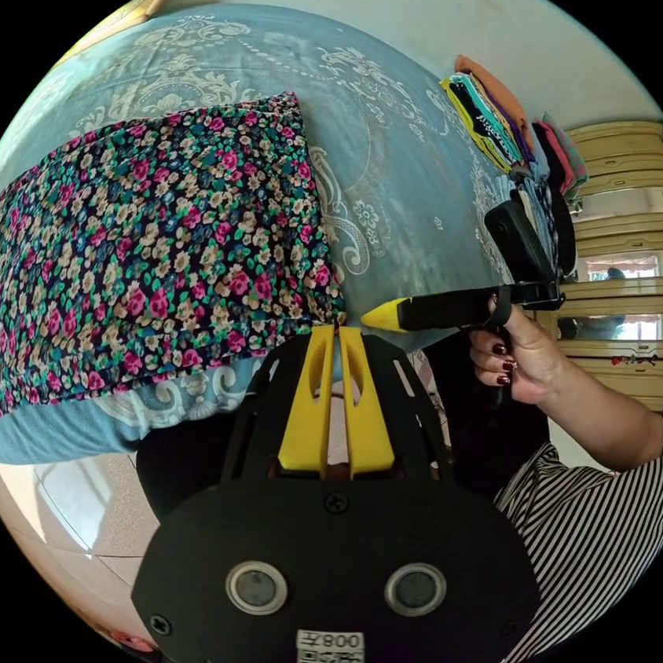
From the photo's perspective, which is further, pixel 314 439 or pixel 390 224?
pixel 390 224

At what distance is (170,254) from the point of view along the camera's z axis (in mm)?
128

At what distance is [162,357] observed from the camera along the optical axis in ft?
0.415

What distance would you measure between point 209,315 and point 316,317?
8.5cm

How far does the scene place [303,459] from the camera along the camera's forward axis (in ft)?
0.200

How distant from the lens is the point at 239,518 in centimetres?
4.1

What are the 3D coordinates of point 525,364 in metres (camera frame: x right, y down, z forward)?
(0.152, 0.024, 0.132)

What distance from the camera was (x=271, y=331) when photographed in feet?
0.539

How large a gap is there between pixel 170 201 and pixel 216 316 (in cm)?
9.7

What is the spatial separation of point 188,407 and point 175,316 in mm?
67

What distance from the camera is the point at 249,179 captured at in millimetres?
153

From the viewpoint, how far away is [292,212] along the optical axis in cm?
18.3

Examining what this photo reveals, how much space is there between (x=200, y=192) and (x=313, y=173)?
0.369ft

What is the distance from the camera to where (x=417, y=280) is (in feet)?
0.865

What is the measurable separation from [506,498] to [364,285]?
13.59 inches

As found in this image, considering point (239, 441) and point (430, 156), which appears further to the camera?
point (430, 156)

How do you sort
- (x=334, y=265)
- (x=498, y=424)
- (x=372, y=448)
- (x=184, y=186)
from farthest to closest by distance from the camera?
(x=498, y=424) → (x=334, y=265) → (x=184, y=186) → (x=372, y=448)

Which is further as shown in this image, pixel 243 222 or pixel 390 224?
pixel 390 224

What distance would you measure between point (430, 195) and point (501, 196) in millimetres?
499

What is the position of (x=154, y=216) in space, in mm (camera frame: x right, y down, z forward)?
(-130, -85, 119)

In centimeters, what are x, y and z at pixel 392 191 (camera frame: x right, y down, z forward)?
(8.1, -19.2, 26.1)

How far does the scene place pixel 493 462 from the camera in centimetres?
27.4

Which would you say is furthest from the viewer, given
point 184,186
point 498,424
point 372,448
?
point 498,424
